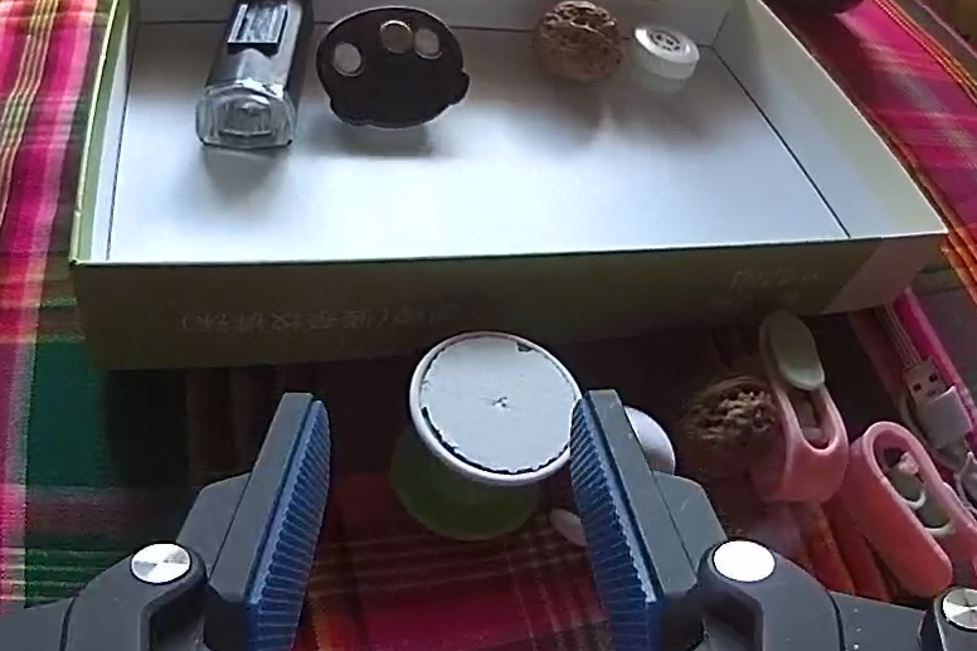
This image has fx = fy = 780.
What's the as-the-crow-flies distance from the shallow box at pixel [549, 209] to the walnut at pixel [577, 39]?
6.9 centimetres.
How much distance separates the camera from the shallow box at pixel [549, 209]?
22.8 centimetres.
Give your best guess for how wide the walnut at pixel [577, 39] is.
3.1 centimetres.
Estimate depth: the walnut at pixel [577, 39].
26.0 centimetres.
